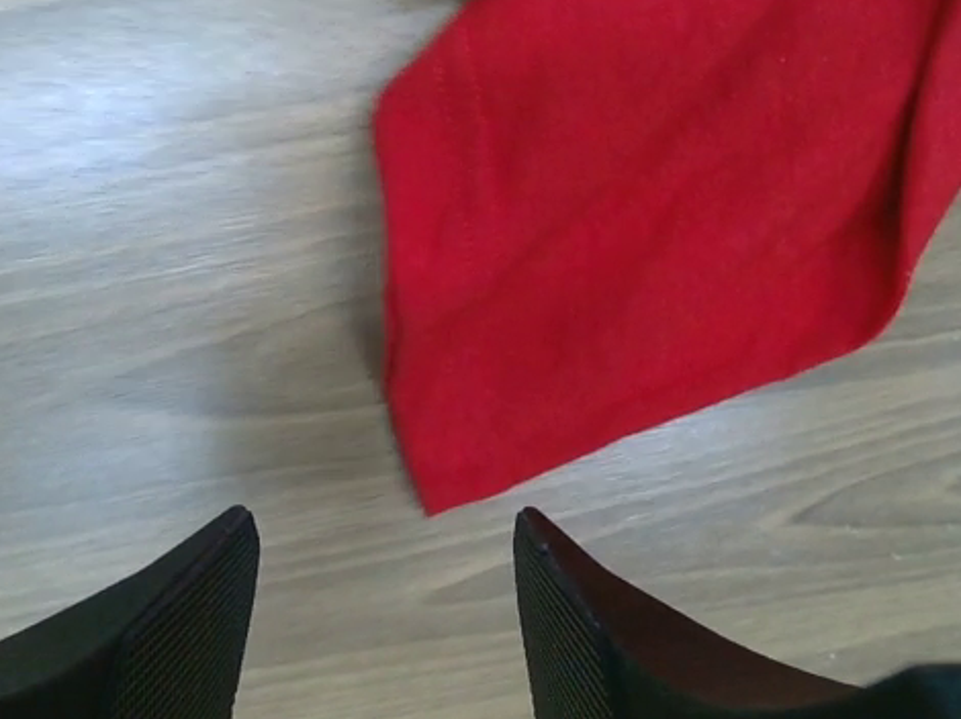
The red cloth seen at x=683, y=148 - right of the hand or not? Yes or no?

yes

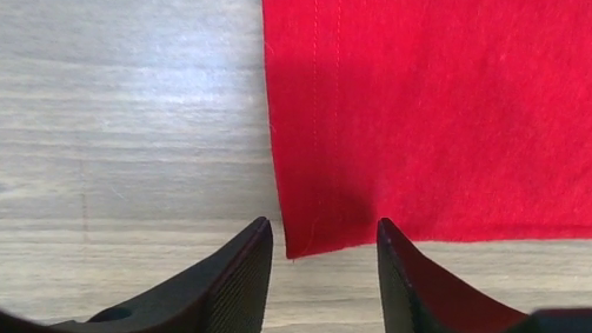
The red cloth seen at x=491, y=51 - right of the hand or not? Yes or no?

yes

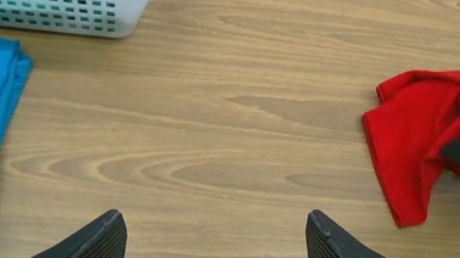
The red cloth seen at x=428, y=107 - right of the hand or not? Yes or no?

yes

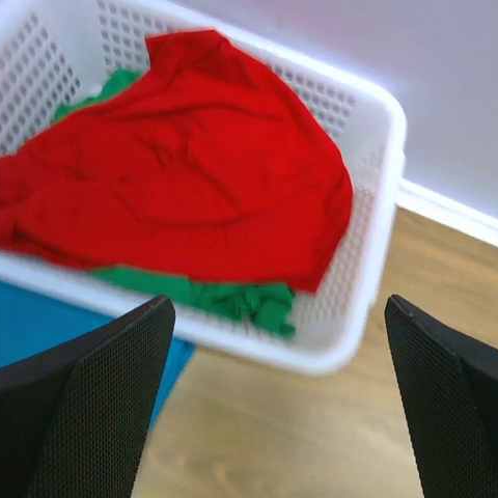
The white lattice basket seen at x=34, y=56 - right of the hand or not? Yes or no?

no

